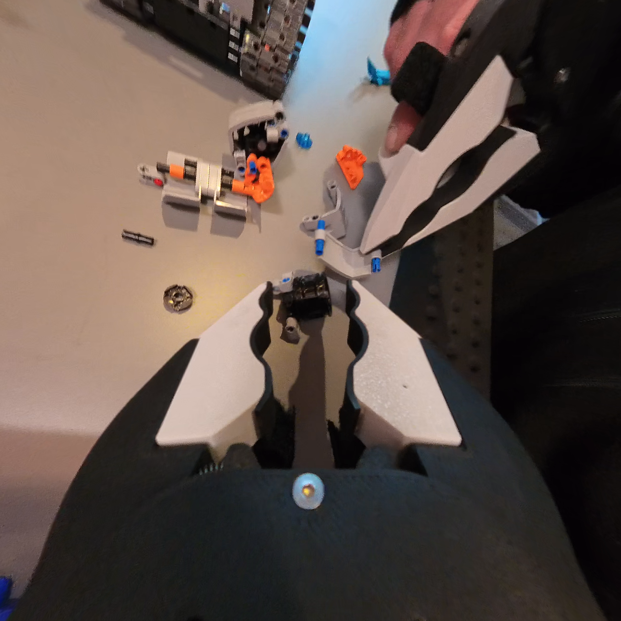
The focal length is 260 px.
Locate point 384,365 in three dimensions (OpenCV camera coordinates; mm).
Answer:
(23, 17, 82)

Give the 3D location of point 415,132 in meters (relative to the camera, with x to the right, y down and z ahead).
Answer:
(0.052, -0.087, 0.128)

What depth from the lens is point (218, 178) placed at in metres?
0.181

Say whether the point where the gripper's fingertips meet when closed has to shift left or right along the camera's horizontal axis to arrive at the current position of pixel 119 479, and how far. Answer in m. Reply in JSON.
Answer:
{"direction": "left", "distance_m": 0.040}

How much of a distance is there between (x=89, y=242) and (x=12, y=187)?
0.157 feet

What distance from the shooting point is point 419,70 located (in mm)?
122

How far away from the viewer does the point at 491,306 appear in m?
0.241

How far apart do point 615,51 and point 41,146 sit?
29.5cm

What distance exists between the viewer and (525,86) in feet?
0.406

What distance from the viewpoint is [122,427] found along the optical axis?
6.4cm

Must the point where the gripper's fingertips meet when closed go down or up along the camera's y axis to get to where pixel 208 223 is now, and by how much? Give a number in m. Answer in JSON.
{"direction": "up", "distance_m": 0.046}

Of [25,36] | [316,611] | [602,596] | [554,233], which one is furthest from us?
[554,233]

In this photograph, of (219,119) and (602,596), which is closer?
(602,596)

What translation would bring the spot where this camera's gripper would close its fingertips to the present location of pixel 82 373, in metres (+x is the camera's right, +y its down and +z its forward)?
(-0.115, 0.047, -0.021)

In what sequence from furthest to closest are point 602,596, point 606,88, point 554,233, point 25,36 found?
point 554,233, point 25,36, point 602,596, point 606,88

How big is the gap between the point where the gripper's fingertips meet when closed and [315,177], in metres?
0.135

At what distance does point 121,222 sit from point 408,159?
17.0cm

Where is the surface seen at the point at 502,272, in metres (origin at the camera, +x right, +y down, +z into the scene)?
(0.197, -0.039, 0.267)

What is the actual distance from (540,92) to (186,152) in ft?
0.700

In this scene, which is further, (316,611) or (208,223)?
(208,223)

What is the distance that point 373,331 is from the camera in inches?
3.76

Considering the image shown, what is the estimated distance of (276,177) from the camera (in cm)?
22.0

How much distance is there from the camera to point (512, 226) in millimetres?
325

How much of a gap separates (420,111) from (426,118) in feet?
0.033

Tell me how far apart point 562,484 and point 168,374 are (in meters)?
0.230

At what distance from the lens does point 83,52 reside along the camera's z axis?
0.187 metres

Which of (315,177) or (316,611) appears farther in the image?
(315,177)
